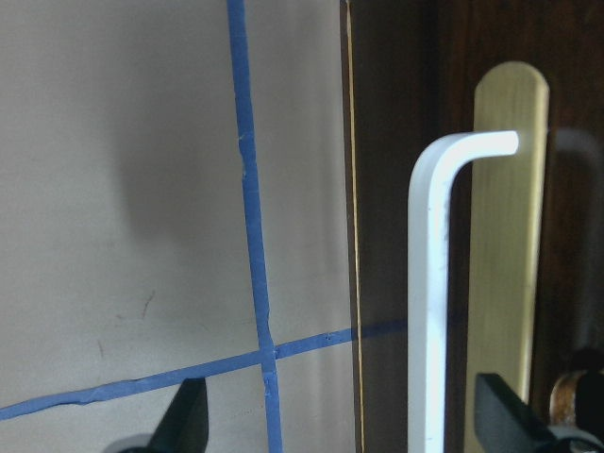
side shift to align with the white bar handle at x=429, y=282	Right 0.029 m.
